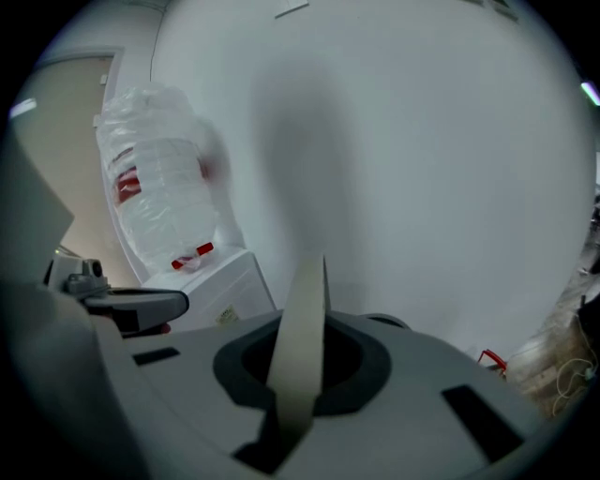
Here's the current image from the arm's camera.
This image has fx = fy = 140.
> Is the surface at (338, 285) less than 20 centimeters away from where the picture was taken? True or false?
False.
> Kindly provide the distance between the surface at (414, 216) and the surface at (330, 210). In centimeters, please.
15.9 centimeters.
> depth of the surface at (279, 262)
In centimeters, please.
38.3 centimeters.
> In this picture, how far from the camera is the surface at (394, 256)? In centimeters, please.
25.4 centimeters.
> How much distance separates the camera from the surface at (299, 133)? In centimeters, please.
23.1 centimeters.
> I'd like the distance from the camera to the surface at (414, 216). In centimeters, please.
21.1 centimeters.
